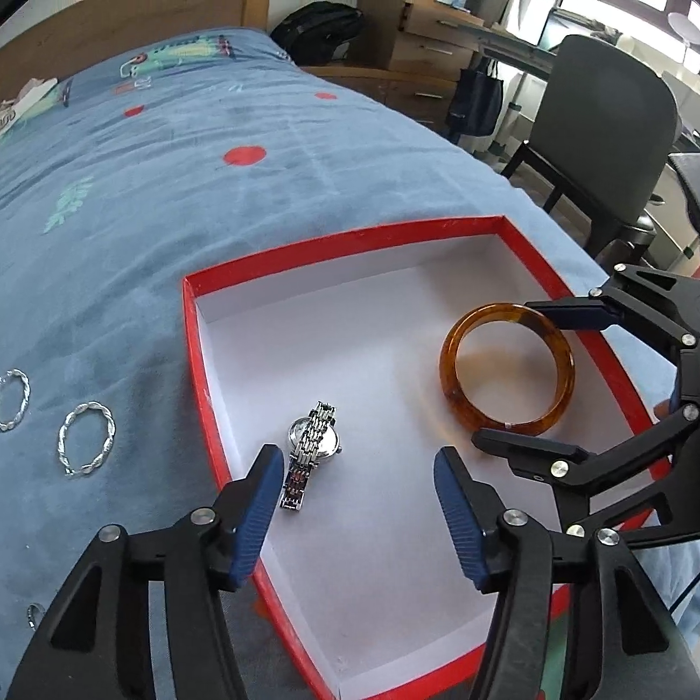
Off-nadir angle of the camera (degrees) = 33
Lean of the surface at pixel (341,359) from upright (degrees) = 88
